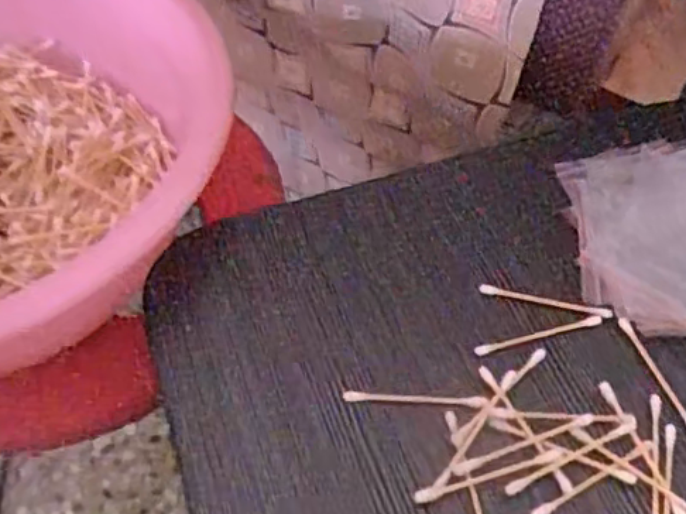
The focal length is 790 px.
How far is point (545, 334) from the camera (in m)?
0.41
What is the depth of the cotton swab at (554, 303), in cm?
42.3
